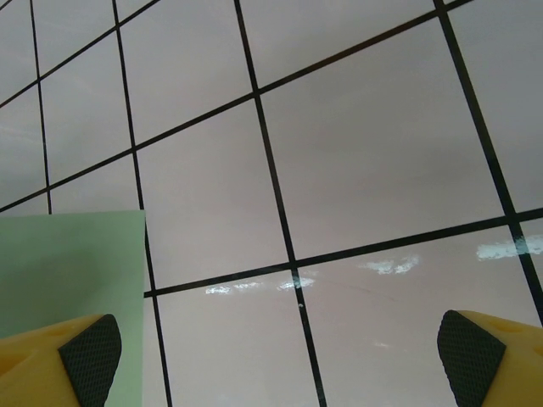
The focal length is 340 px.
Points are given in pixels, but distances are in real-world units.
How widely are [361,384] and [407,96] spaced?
139 mm

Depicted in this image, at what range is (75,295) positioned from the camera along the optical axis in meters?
0.25

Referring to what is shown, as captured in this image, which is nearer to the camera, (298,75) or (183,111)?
(298,75)

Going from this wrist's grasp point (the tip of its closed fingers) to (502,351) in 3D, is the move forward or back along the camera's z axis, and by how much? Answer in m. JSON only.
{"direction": "back", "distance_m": 0.025}

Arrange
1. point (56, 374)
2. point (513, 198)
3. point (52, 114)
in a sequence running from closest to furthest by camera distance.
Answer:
point (56, 374) → point (513, 198) → point (52, 114)

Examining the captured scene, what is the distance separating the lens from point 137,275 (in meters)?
0.22

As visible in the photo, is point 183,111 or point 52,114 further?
point 52,114

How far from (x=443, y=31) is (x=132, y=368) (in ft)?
0.86

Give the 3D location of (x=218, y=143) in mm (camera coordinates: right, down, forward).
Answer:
(-32, -38, 203)

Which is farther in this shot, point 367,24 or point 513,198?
point 367,24

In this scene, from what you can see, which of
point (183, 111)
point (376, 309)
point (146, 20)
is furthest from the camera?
point (146, 20)

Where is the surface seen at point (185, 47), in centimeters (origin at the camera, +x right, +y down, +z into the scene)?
(-5.7, -10.6, 22.1)

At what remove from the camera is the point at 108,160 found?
245 millimetres

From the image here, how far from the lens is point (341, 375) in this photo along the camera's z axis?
0.16 meters

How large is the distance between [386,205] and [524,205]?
5.4cm

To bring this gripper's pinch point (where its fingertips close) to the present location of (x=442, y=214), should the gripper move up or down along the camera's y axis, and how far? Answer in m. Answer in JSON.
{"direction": "up", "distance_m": 0.031}

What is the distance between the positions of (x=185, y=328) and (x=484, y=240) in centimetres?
16.7

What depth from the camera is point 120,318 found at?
228mm

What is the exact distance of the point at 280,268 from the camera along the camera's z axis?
180 millimetres

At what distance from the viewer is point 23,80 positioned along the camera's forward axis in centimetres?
30.1

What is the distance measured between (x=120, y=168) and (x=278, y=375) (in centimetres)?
17.3

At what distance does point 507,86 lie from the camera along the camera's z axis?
14.1cm

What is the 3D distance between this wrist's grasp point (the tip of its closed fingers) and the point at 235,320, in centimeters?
10.3

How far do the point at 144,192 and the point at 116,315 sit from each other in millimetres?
87

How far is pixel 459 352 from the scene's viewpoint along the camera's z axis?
8.3 centimetres

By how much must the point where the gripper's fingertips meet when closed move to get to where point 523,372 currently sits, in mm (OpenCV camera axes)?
(46, -3, -30)

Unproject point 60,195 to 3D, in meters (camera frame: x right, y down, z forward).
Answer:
(-0.169, -0.009, 0.266)
